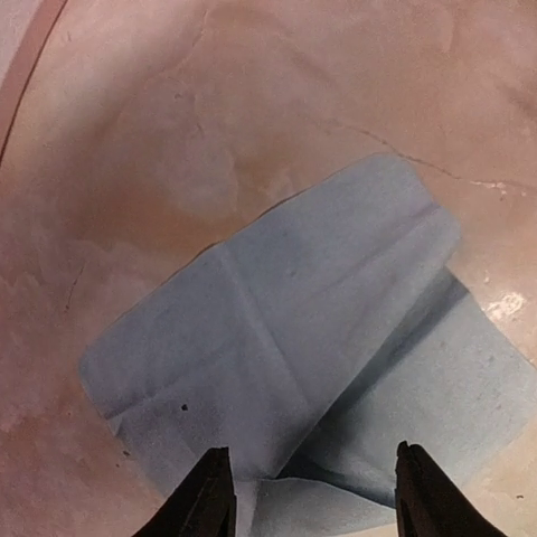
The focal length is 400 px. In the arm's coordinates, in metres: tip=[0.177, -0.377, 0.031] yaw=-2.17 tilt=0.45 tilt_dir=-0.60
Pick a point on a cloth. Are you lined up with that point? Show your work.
Cloth: pixel (320, 340)
Spot straight below the gripper: (314, 427)
Gap right in the picture ≈ 0.003 m
Gap up in the picture ≈ 0.029 m
Picture right, in the arm's axes = (cos(yaw), sin(yaw)) = (cos(-2.17), sin(-2.17)) = (-0.564, -0.826)
Picture up, in the arm's axes = (-sin(yaw), cos(yaw)) = (0.826, -0.564)
Move = gap right × picture right + gap up × picture up = 0.003 × (-0.564, -0.826) + 0.029 × (0.826, -0.564) = (0.022, -0.019) m
Target = tip + move = (0.177, -0.377) + (0.022, -0.019) = (0.199, -0.396) m
Distance to move = √(0.022² + (-0.019)²) = 0.029 m
Lined up (within 0.02 m)? 0.029 ≥ 0.02, so no
